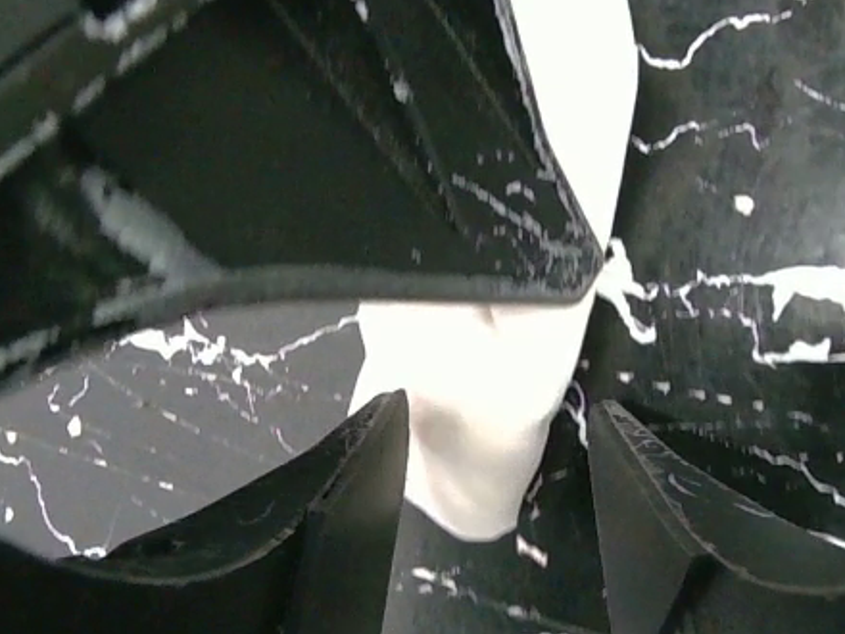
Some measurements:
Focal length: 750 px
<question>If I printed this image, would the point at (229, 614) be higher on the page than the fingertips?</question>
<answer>no</answer>
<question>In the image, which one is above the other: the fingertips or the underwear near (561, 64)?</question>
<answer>the underwear near (561, 64)</answer>
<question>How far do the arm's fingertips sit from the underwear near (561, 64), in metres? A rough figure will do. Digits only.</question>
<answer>0.07</answer>
